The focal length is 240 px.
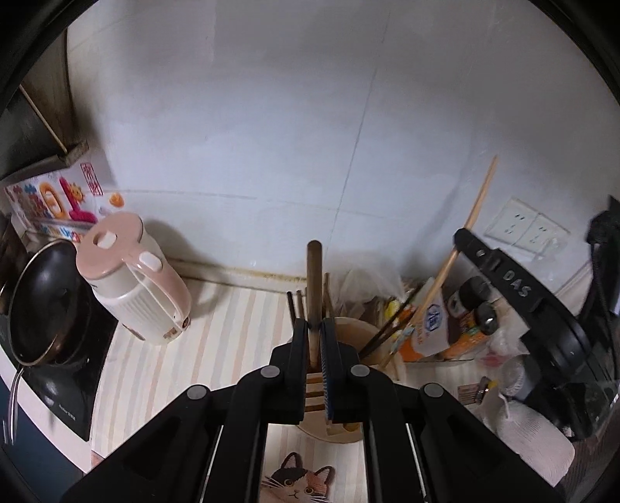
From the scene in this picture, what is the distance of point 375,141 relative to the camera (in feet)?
0.80

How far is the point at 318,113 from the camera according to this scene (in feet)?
0.73

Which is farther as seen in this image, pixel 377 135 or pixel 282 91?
pixel 377 135

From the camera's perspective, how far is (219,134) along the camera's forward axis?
24.5 centimetres

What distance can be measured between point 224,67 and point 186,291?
299 mm

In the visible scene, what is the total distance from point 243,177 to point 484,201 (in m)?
0.36

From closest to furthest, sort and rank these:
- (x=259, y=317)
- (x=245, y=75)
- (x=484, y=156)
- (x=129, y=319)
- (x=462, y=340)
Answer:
(x=245, y=75) < (x=484, y=156) < (x=129, y=319) < (x=462, y=340) < (x=259, y=317)

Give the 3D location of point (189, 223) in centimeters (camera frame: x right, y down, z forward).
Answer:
(-21.5, -6.8, 37.1)

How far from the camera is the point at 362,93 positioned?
199mm

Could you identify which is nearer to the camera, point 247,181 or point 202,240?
point 247,181

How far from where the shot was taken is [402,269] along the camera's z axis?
429 millimetres

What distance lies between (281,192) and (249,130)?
99 mm

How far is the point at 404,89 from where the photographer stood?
187mm

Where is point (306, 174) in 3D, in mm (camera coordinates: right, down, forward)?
(-7, -113, 290)

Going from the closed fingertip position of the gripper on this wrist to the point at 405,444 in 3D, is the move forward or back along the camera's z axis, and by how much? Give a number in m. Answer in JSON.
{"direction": "back", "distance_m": 0.089}

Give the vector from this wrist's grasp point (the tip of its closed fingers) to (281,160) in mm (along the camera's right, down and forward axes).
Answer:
(-38, -162, 145)

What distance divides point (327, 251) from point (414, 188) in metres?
0.18

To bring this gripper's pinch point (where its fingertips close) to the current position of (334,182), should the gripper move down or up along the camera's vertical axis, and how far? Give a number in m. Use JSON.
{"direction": "up", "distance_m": 0.139}

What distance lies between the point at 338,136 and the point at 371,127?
4.0 cm

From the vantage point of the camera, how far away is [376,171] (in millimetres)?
277

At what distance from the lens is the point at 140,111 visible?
0.20 meters

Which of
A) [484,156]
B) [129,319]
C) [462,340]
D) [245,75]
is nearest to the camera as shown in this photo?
[245,75]

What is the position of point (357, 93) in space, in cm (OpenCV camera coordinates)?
(4.8, -17.7, 20.0)

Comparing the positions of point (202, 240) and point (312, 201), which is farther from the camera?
point (202, 240)

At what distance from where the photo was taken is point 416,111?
20.5 centimetres

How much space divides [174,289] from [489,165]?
0.46 metres

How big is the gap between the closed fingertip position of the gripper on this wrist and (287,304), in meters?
0.36
